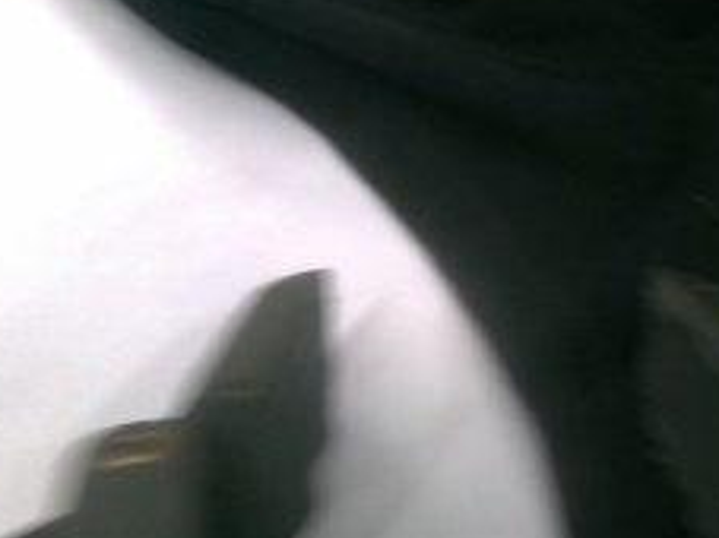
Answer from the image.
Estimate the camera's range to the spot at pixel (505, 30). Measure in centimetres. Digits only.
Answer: 12.7
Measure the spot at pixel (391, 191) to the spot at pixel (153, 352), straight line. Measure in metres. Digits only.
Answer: 0.047
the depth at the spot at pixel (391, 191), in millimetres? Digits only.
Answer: 106
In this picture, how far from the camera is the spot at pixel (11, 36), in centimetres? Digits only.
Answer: 15.0
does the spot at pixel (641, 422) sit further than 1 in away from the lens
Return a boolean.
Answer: true
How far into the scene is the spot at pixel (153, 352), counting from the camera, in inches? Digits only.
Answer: 4.5
